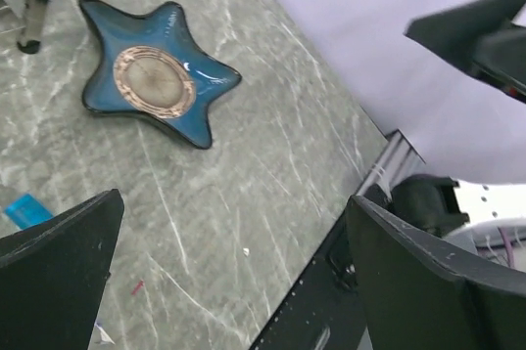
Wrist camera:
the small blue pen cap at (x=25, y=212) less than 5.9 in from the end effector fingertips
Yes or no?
No
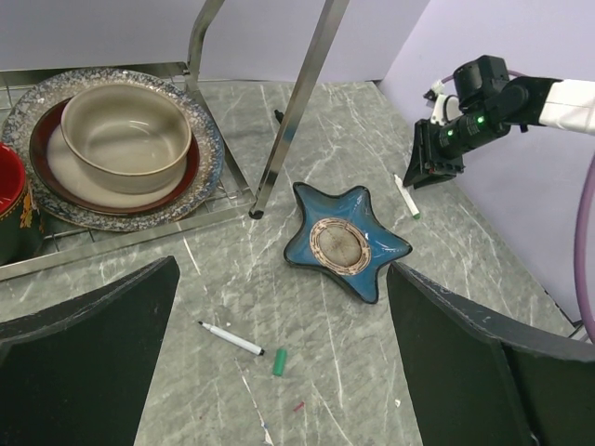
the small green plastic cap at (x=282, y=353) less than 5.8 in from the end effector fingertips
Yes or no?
No
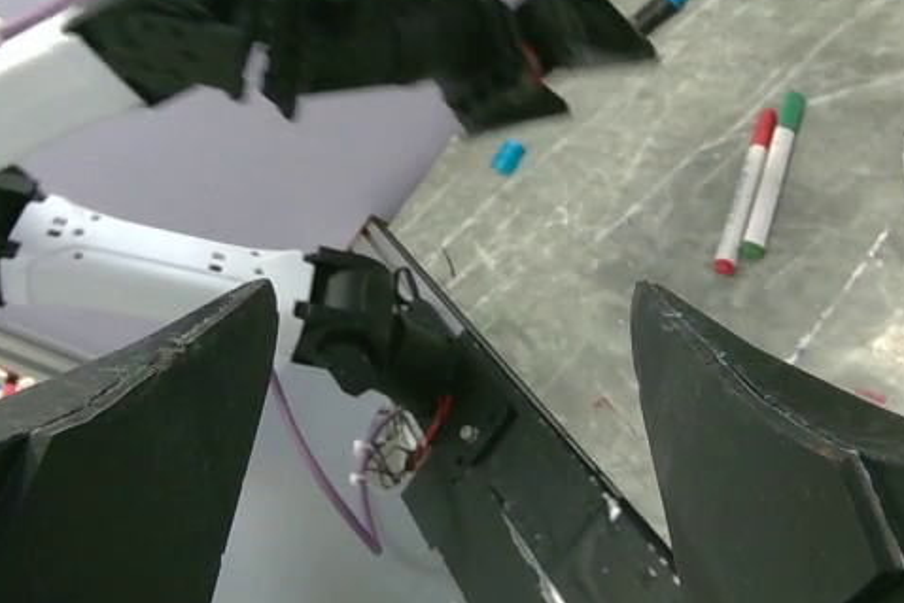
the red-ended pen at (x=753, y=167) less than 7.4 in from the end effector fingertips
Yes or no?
No
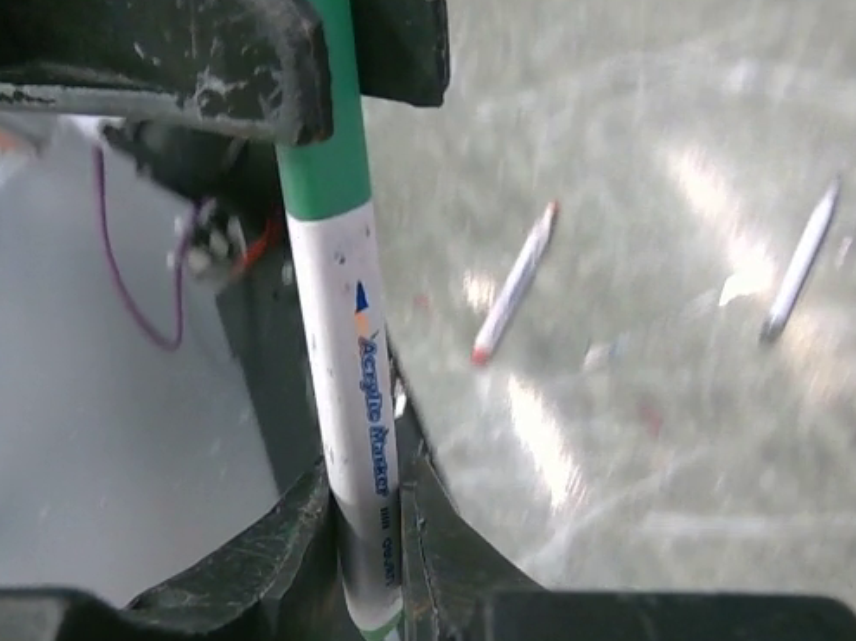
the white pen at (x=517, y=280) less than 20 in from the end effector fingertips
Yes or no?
Yes
